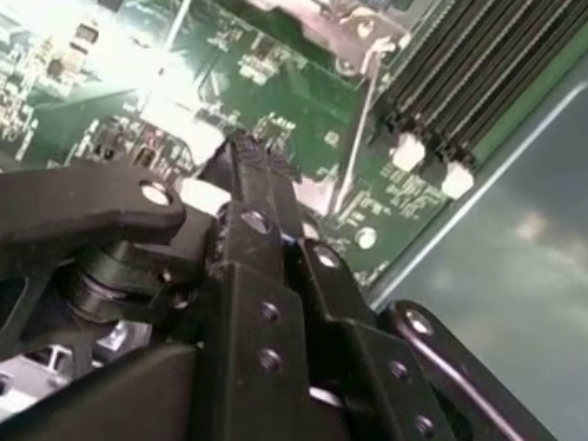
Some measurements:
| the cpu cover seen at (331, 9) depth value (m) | 0.20 |
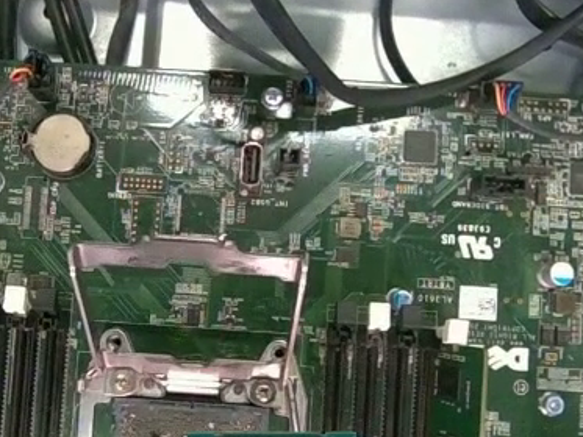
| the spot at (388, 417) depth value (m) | 0.20 |
